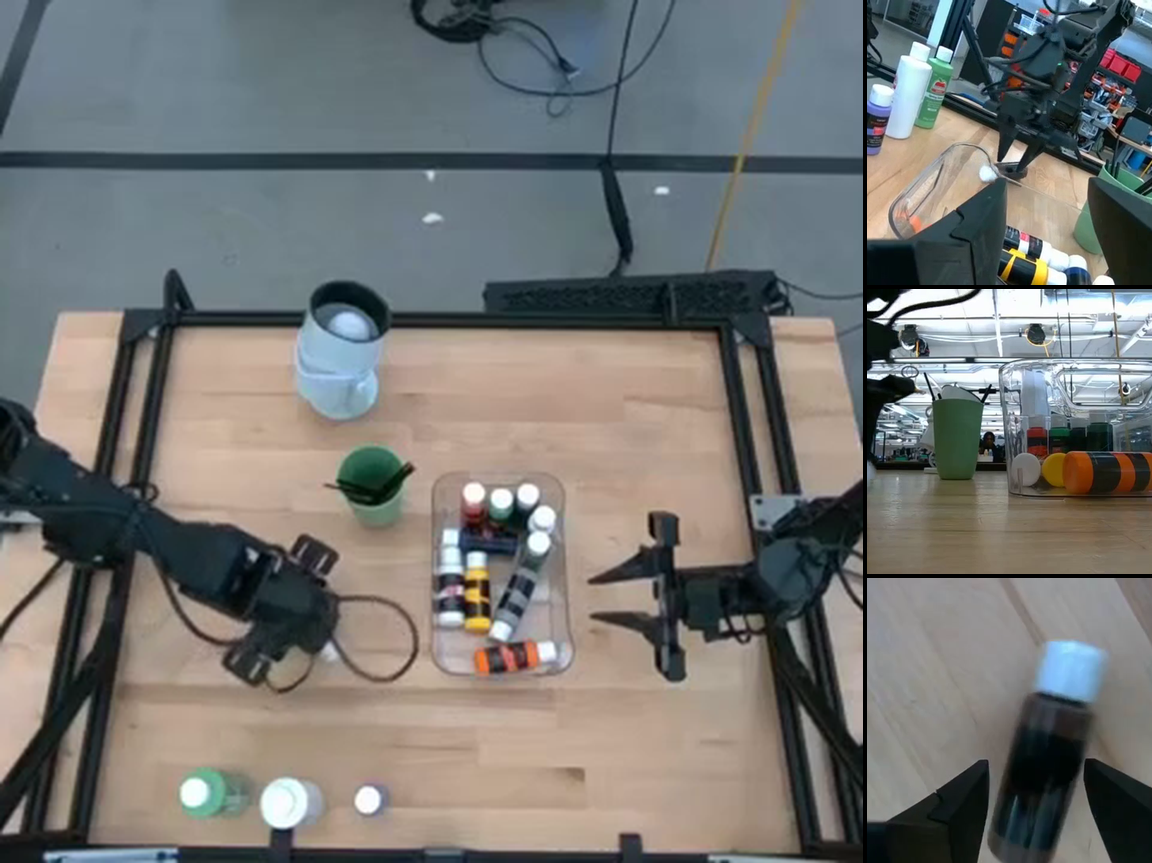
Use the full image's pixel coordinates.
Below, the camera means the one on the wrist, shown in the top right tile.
Please find the distance between the purple bottle at (875, 119) and the gripper's fingertips. Report lengths in cm. Answer in JSON.
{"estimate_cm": 32.4}
